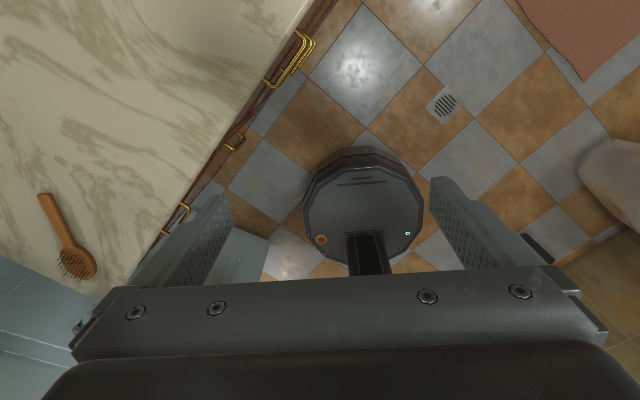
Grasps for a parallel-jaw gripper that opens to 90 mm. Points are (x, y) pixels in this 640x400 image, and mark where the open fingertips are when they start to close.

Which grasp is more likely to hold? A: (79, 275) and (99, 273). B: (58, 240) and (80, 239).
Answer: B

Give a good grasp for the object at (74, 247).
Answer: [[52, 233], [80, 230]]

